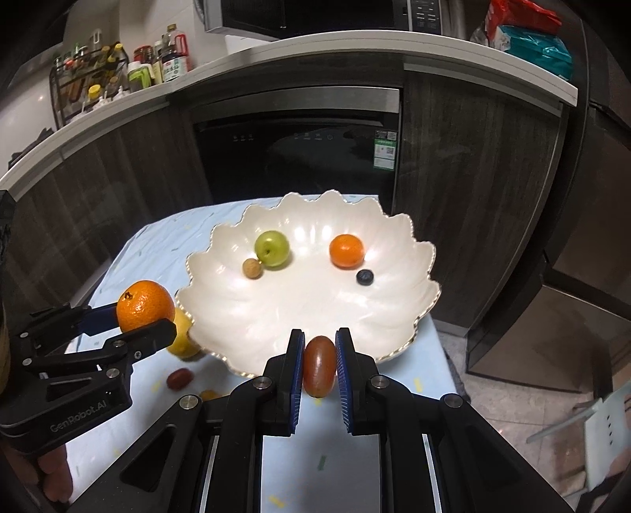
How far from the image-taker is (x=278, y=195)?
2.099 feet

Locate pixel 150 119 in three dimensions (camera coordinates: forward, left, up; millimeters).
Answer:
(460, 476, 428)

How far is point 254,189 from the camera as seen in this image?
2.162 feet

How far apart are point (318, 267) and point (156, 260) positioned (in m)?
0.303

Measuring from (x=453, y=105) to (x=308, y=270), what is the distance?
38.7cm

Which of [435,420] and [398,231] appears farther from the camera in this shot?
[398,231]

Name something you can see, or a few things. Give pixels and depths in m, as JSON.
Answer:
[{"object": "oblong reddish-brown cherry tomato", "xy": [320, 367], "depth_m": 0.105}]

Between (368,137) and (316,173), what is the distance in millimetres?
163

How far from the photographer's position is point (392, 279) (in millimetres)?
284

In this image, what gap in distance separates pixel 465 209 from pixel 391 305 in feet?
1.099

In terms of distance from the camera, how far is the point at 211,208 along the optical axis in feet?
1.590

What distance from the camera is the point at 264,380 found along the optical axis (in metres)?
0.076

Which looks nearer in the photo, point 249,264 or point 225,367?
point 225,367

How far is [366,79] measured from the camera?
1.121ft

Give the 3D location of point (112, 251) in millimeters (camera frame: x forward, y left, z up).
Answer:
(495, 575, 55)

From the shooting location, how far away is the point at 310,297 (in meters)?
0.291

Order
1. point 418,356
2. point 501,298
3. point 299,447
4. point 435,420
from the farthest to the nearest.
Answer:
point 501,298 > point 418,356 > point 299,447 > point 435,420

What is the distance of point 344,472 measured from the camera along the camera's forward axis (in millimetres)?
154
